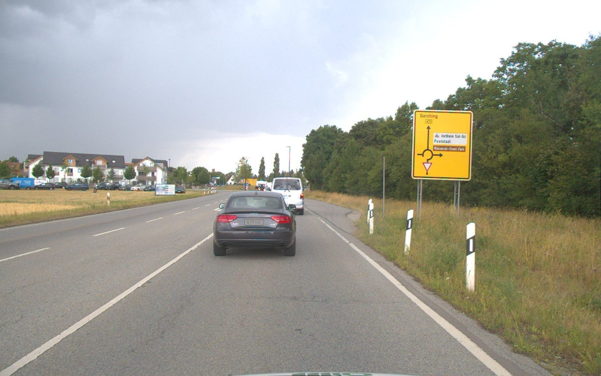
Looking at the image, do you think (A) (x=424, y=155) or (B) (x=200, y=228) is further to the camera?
(A) (x=424, y=155)

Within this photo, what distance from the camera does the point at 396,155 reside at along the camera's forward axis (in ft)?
154

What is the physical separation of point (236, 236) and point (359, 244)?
15.8 ft

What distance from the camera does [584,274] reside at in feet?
30.2

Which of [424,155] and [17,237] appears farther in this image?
[424,155]

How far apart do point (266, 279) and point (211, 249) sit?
4253mm

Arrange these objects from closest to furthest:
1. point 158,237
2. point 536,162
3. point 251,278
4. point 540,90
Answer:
point 251,278 < point 158,237 < point 536,162 < point 540,90

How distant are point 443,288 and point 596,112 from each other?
1212 centimetres

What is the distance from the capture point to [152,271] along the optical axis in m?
9.09

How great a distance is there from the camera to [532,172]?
2590 cm

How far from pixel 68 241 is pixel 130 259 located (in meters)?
4.34

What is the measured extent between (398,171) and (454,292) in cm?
3876

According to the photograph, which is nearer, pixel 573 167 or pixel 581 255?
pixel 581 255

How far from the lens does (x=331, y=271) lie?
9305 millimetres

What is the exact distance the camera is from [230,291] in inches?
290

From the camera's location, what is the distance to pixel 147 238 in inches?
583

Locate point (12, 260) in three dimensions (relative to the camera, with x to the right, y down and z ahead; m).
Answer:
(-6.02, 1.48, 10.42)

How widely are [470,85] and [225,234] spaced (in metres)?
55.3

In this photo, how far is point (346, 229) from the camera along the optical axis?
62.3 feet

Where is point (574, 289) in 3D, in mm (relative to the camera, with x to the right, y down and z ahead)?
(3984, 1472, 7480)

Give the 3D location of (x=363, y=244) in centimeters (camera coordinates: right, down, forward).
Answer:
(161, 157, 1407)

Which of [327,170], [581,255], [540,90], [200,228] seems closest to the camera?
[581,255]

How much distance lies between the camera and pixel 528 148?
25.4 metres
